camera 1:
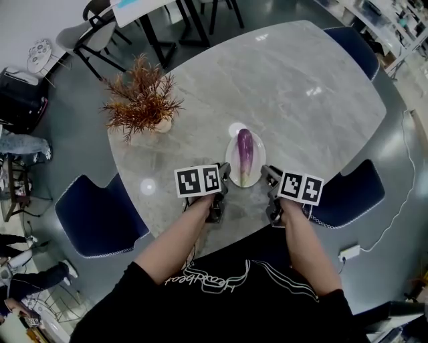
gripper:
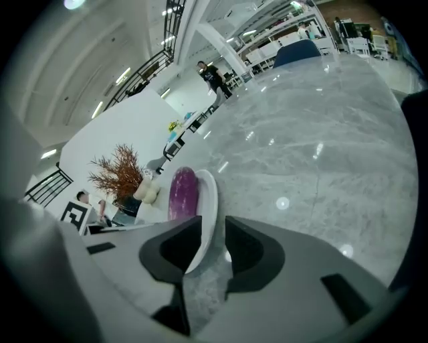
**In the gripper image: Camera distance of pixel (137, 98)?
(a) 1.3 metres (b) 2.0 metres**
b

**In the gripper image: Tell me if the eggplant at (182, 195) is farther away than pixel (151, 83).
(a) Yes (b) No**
b

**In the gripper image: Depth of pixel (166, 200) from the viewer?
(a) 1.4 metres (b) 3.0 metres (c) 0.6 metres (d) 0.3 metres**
d

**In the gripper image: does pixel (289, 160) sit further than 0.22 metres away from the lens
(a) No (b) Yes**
a

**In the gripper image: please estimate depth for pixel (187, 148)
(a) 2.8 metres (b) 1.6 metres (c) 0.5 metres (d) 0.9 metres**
c

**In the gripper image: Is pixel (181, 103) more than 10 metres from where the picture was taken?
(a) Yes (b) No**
b

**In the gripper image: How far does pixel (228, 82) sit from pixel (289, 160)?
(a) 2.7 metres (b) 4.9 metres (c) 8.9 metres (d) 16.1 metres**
c

